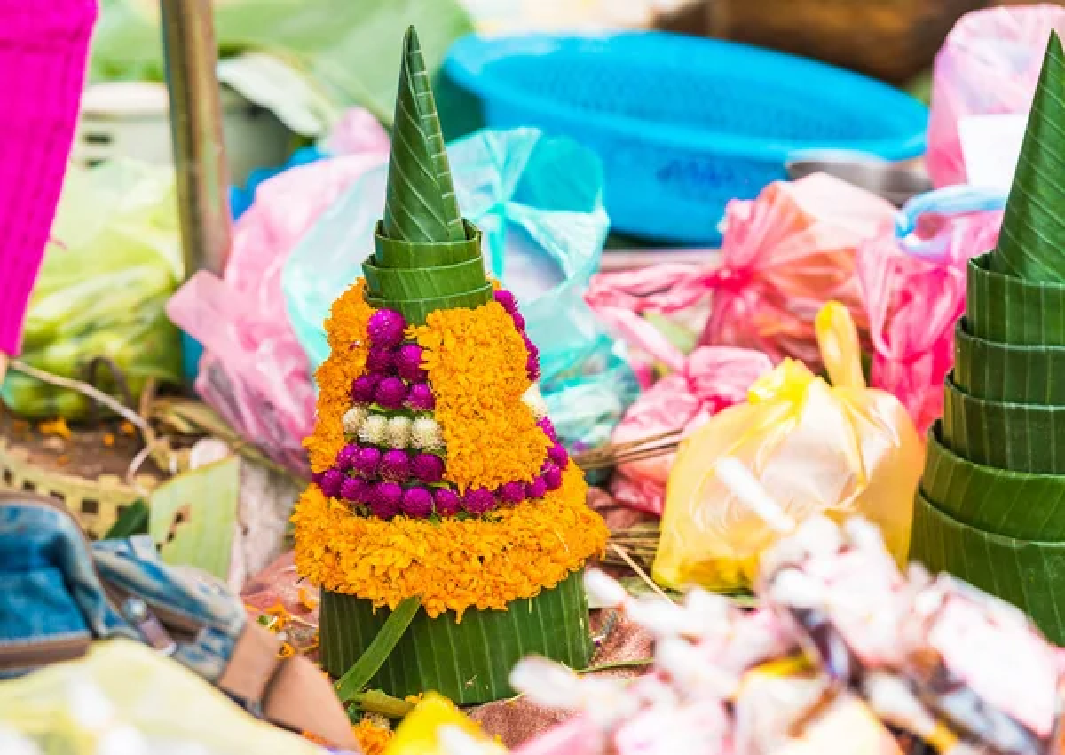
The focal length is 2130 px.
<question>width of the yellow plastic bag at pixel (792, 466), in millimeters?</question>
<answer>169 millimeters.</answer>
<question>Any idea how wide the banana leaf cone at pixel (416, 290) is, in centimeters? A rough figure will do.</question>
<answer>13 centimeters.</answer>
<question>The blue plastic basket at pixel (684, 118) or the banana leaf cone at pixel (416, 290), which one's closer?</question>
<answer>The banana leaf cone.</answer>
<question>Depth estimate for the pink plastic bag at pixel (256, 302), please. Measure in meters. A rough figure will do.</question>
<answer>1.45 meters.</answer>
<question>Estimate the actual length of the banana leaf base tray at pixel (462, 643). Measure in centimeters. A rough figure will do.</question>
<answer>14 centimeters.</answer>
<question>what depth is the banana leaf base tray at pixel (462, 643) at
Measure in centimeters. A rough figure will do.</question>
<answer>108 centimeters.</answer>
